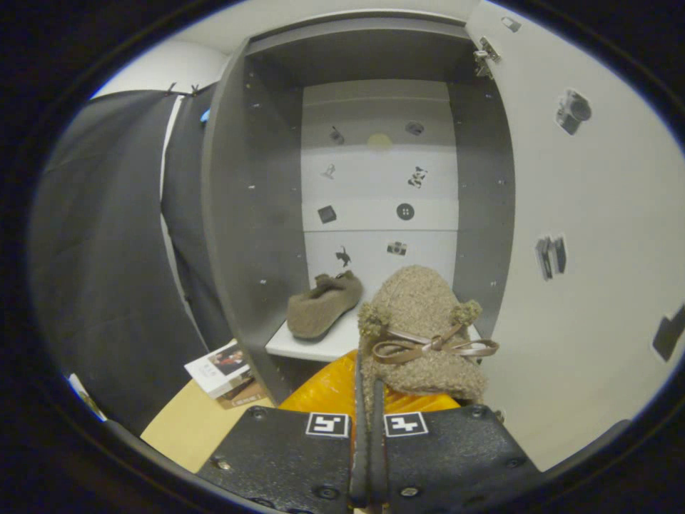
Measured from the camera, the cabinet shelf at x=330, y=343 is 14 inches away.
From the viewpoint of this photo, the booklets at x=222, y=371 is 20 inches away.
The distance between the lens and the shoe cabinet at x=237, y=214 is 12 inches.
From the viewpoint of this photo, pixel x=189, y=337 is 34 inches away.
The distance of the cabinet shelf at x=330, y=343 from the booklets at x=222, y=371 is about 16 inches.
The estimated distance from the shoe cabinet at x=237, y=214 to pixel x=461, y=287 is 17 inches.
